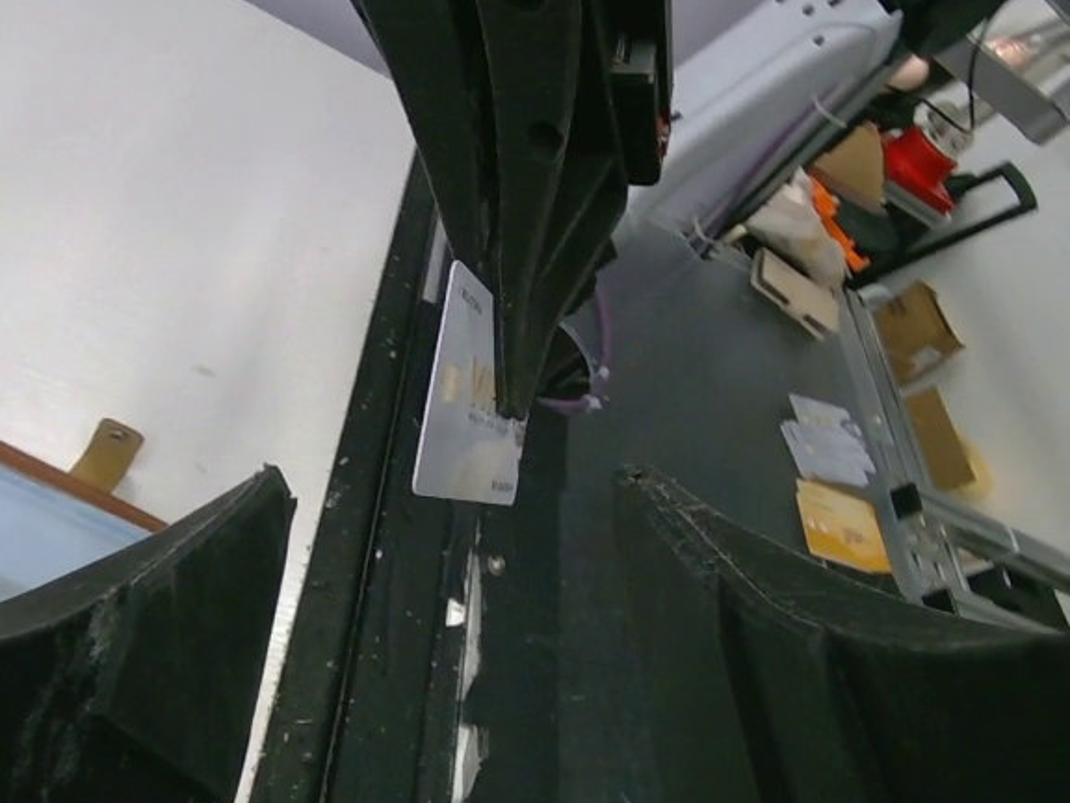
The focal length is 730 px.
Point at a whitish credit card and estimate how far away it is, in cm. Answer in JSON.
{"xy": [469, 447], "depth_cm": 18.8}
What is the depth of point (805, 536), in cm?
61.1
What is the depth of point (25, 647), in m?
0.063
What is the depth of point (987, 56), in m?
0.626
